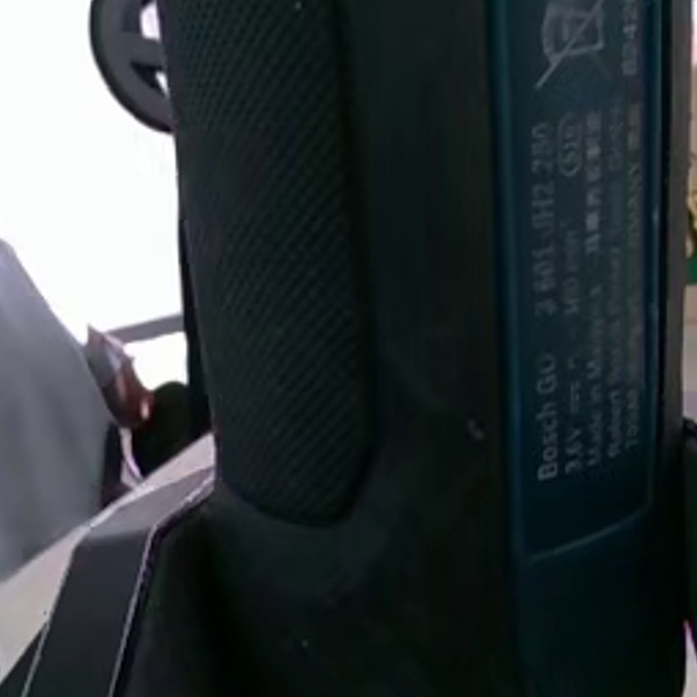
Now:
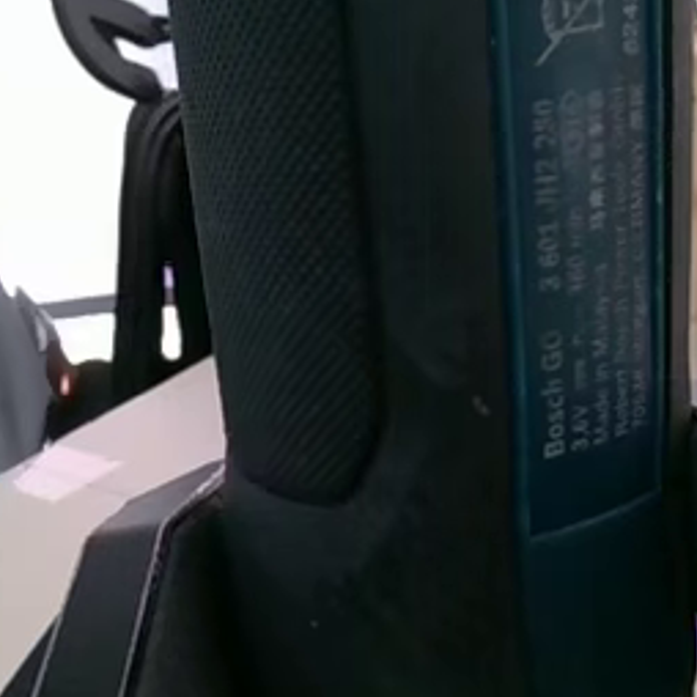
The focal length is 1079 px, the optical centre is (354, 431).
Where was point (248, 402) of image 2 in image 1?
on the gripper
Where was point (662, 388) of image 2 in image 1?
on the gripper
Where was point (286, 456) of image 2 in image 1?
on the gripper
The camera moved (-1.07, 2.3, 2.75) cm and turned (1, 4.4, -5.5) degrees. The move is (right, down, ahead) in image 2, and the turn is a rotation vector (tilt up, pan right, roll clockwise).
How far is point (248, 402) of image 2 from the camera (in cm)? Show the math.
Same point in image 1: it moves with the camera, so can't triangulate
Depth ≈ 7.7 cm
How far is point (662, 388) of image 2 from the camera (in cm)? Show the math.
Same point in image 1: it moves with the camera, so can't triangulate
Depth ≈ 7.5 cm
